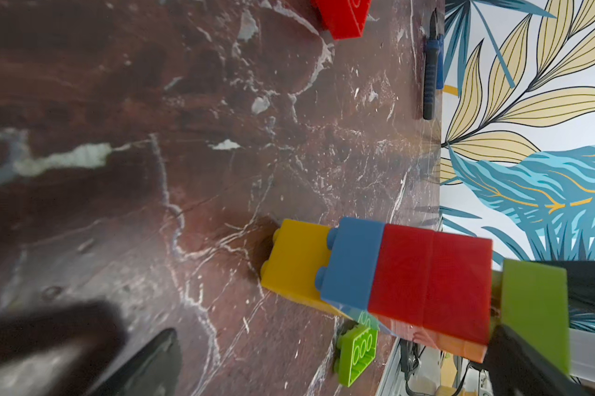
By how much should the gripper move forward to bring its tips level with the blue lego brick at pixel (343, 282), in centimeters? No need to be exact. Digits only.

2

